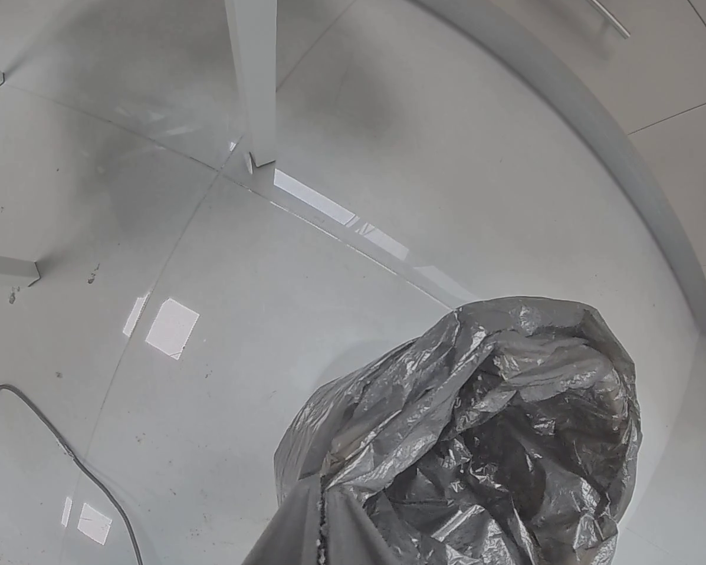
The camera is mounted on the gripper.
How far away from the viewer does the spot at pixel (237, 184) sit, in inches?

About 13.5 inches.

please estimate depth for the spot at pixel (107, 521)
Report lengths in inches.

About 10.0 inches.

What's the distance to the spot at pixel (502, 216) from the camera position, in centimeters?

About 44.2 centimeters.

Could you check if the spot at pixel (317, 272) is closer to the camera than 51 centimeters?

Yes.

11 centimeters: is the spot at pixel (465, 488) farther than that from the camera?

Yes.

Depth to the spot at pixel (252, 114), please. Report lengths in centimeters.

About 24.8 centimeters.

